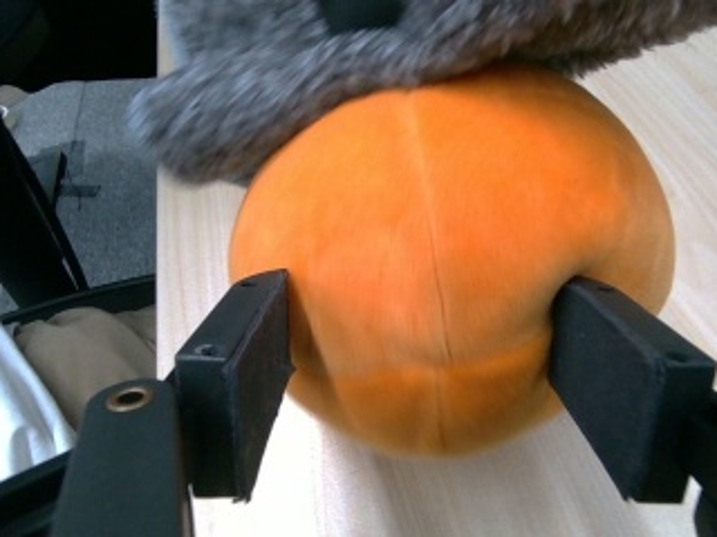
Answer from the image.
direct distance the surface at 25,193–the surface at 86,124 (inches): 45.7
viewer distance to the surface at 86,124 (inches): 54.9
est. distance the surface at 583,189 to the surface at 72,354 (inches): 11.9
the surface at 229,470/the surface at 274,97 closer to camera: surface at 229,470
